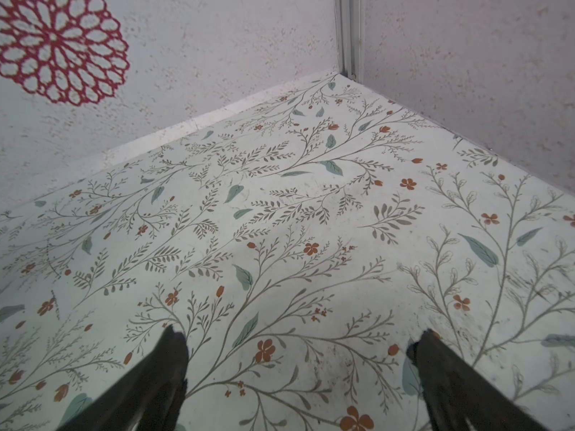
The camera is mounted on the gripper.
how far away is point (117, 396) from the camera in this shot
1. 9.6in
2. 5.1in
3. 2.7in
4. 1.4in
3. 2.7in
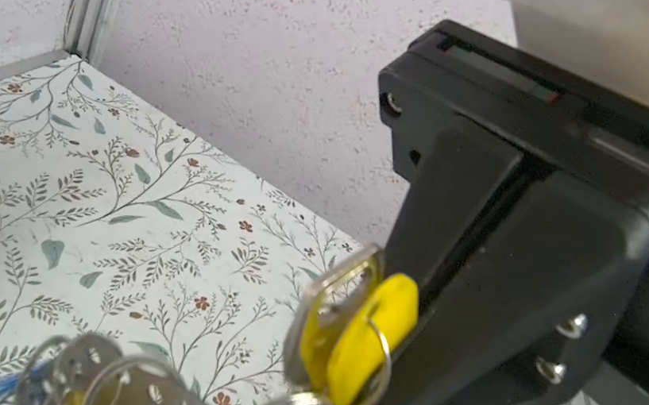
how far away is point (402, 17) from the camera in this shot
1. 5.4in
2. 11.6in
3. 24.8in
3. 24.8in
